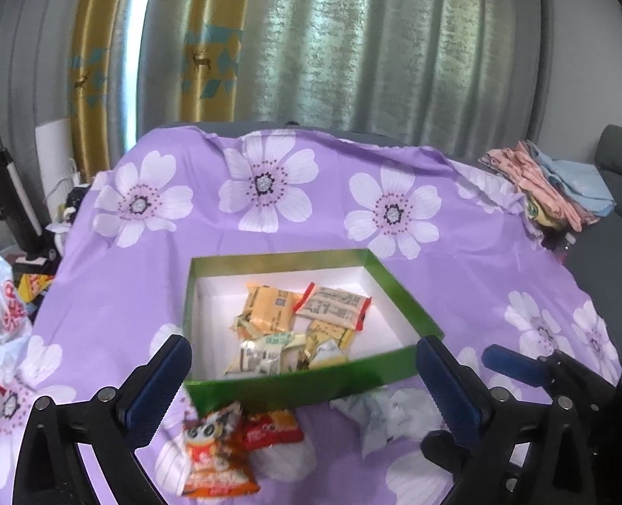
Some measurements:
Operator: Not the pixel distance, the real one: how far is the point at (371, 238) from the point at (342, 419) in centimeters? Roughly is fine. Just the number.
Robot: 40
Operator: How far back from the lens is the point at (342, 419) in centimeters? Roughly is fine. Just the number.
Robot: 25
Operator: Of the point at (455, 101) and the point at (222, 68), which sits deeper in the scene?
Robot: point at (455, 101)
